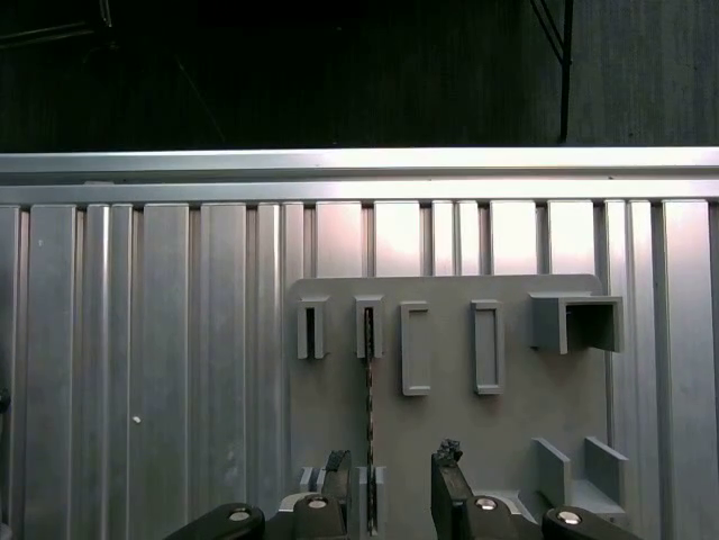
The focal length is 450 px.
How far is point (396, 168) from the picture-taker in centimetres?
30.4

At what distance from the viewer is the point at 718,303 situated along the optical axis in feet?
0.995

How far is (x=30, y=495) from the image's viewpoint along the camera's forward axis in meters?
0.298

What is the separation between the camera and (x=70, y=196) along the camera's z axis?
304 mm

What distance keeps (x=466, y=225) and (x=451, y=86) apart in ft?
3.189

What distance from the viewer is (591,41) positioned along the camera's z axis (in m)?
1.154

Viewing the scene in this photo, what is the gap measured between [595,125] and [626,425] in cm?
106.1

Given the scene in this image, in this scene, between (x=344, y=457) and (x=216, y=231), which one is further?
(x=216, y=231)

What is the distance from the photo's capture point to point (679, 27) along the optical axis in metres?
1.161

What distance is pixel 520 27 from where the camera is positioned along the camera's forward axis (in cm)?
115.6

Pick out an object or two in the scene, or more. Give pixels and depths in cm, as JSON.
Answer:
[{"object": "ribbed bench", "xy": [170, 372], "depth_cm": 30.1}, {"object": "grey fixture", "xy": [449, 417], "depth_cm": 29.2}]

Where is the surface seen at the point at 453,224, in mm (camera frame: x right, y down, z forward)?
(65, -35, 306)

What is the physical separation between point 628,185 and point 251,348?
11.09 inches

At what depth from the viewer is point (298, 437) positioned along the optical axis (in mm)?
293

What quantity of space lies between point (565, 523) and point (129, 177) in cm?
31.9

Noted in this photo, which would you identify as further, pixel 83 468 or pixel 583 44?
pixel 583 44

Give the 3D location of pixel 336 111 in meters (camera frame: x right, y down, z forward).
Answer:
(-0.055, -0.421, 1.144)

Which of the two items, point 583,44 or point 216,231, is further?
point 583,44
